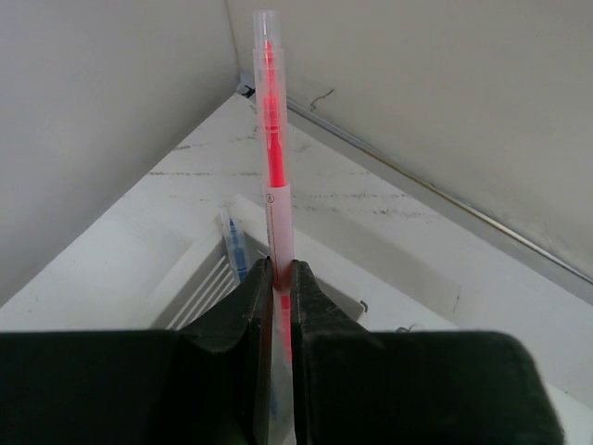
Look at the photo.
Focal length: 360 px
Operator: What is the direct line distance between the spot at pixel x=455, y=209 and the spot at pixel x=421, y=35? Use centimeters.
Robot: 16.2 centimeters or so.
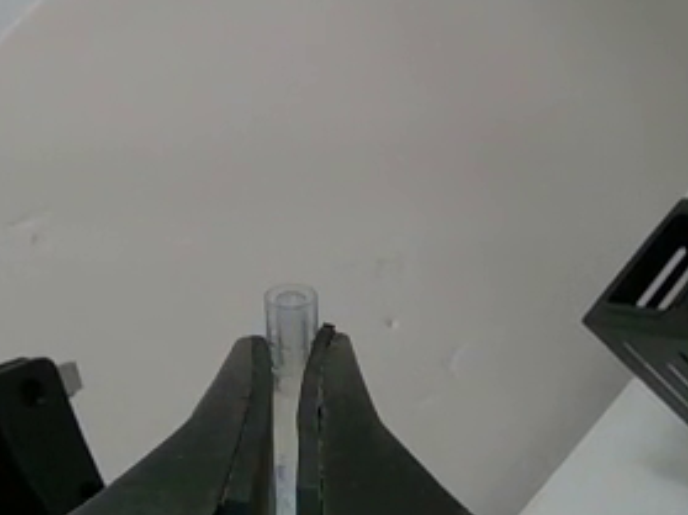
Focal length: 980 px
Operator: What is the direct line distance between the spot at pixel x=632, y=356 and the spot at pixel x=163, y=92? Use centimeters.
Robot: 40.8 centimeters or so.
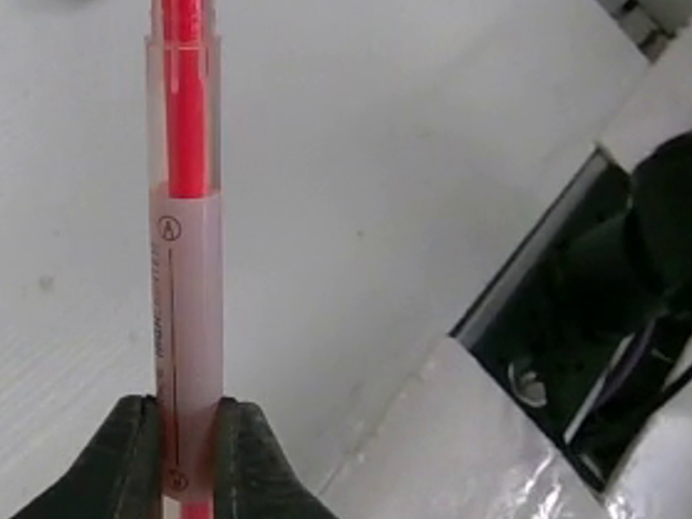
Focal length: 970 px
Operator: What is the direct line distance between the spot at pixel x=192, y=361 and the spot at pixel x=162, y=127? Use centimeters.
Robot: 3.4 centimeters or so.
